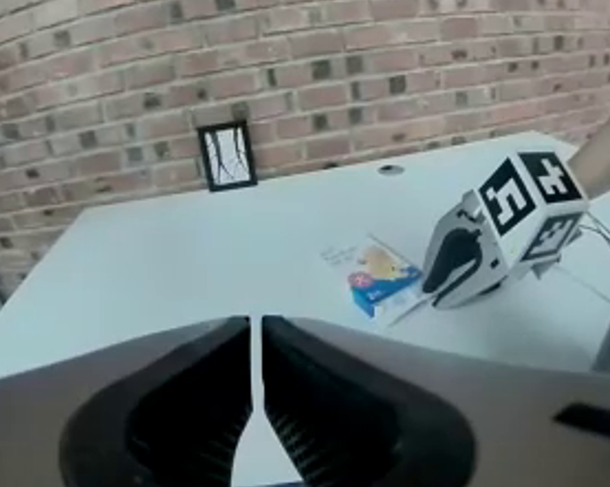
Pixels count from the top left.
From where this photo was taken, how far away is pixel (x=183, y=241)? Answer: Depth: 58.3 cm.
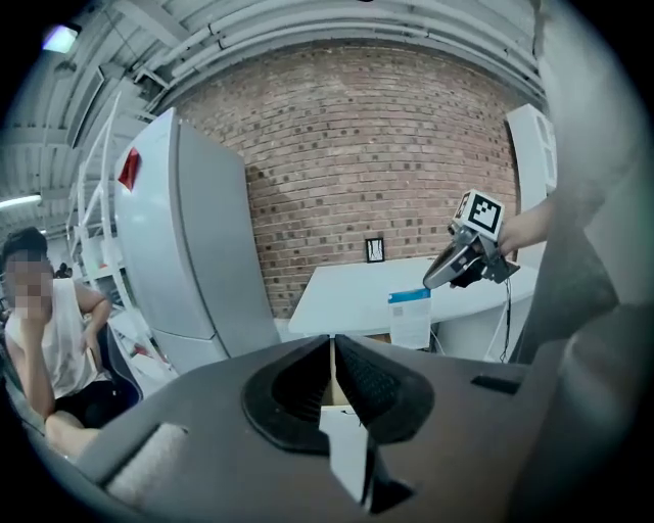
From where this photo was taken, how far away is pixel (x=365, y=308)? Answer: Depth: 48.8 cm.
